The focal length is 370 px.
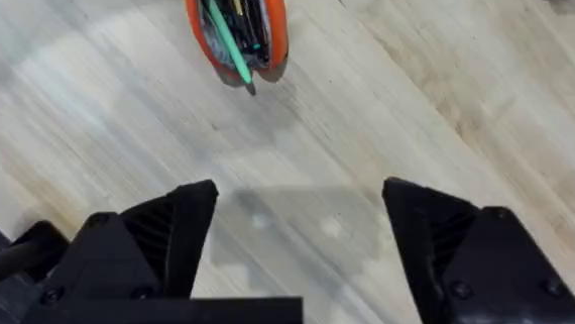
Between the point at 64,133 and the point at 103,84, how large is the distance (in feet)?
0.221

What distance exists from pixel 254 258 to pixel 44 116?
10.79 inches

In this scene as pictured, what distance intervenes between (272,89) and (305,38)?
71 millimetres

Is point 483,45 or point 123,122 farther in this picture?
point 483,45

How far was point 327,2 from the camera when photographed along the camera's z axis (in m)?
0.433

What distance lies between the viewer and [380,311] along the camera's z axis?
0.438 meters

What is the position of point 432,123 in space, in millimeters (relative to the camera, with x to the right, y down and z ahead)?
(176, -47, 445)

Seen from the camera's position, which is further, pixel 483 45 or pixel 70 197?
pixel 483 45

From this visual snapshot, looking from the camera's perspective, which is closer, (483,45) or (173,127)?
(173,127)

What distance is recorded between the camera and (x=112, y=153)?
0.408 meters

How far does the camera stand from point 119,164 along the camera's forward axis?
409 millimetres

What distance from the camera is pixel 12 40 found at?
39.9 centimetres

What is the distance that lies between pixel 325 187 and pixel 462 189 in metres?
0.172

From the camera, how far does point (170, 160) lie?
414 mm

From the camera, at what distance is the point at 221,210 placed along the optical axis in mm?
419

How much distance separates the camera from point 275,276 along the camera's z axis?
0.426m

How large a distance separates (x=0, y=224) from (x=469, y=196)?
1.739 feet

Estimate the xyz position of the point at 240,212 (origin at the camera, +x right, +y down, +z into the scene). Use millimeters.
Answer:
(-53, 58, 422)

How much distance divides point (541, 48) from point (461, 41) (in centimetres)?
10.8

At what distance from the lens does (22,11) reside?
40.0 centimetres

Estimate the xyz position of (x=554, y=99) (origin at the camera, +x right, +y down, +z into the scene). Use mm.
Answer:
(340, -80, 462)
